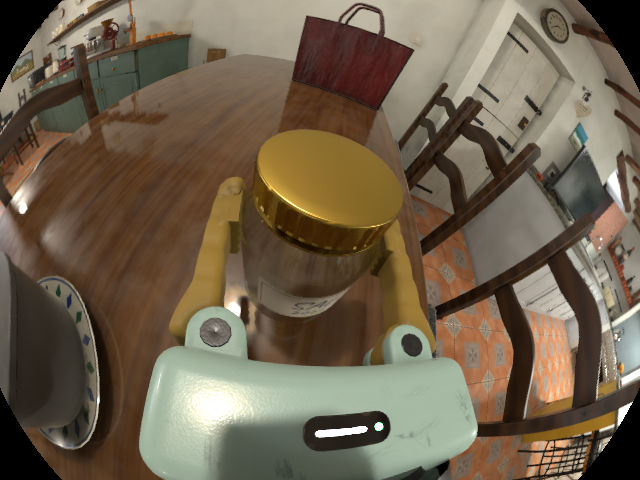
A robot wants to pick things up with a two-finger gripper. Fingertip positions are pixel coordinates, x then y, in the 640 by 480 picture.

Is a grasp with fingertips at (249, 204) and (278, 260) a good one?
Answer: No

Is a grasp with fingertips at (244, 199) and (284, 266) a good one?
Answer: No

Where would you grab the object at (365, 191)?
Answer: [[241, 184], [392, 242]]

